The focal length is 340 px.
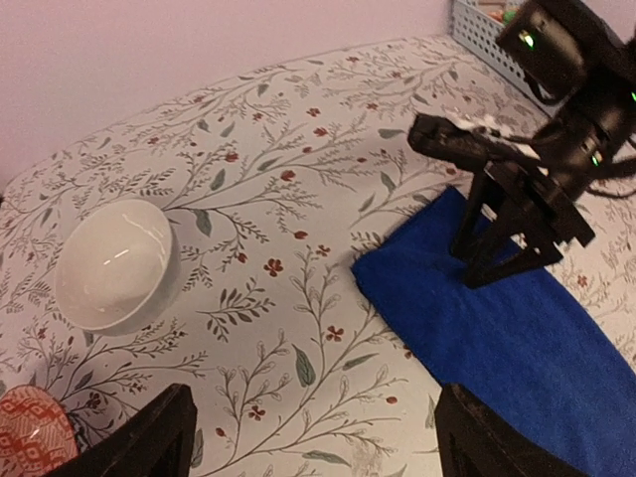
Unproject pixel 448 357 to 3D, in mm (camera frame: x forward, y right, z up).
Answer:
(236, 103, -95)

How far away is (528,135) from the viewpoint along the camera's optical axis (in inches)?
14.38

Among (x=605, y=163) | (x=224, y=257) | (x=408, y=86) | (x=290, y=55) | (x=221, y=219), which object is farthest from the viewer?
(x=290, y=55)

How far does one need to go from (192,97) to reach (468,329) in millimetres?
453

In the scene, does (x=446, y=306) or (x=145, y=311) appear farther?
(x=446, y=306)

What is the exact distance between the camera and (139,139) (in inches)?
15.96

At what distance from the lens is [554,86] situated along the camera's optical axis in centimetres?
17.3

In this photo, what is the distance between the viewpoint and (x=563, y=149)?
0.183 metres

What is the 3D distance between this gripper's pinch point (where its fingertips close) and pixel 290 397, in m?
0.158

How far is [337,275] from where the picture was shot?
0.285 meters

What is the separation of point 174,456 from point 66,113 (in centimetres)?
50.9

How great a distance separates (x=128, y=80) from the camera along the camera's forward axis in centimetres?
39.9

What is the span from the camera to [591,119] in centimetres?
16.8

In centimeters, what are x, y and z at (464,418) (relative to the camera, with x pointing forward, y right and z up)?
(7.7, 4.1, -5.1)

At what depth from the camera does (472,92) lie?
0.414 m

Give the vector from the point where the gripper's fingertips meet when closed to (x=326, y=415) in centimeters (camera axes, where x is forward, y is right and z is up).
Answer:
(13.1, 0.8, -8.2)

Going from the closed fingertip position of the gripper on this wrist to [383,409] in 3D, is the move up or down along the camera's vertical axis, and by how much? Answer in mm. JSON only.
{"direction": "down", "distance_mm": 78}

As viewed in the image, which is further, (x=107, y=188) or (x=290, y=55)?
(x=290, y=55)

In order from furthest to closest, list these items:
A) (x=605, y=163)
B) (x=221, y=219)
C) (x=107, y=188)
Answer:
1. (x=107, y=188)
2. (x=221, y=219)
3. (x=605, y=163)

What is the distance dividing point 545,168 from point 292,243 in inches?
8.51

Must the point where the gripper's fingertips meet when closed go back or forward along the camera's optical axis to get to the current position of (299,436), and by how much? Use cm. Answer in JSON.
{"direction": "forward", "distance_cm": 12.4}

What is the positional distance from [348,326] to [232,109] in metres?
0.314

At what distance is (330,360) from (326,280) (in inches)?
2.66

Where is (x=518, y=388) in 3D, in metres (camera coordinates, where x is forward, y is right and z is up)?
(0.215, 0.160, -0.122)

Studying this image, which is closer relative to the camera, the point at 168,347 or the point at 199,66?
the point at 168,347

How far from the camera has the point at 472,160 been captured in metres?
0.194

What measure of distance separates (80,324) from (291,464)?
0.614 feet
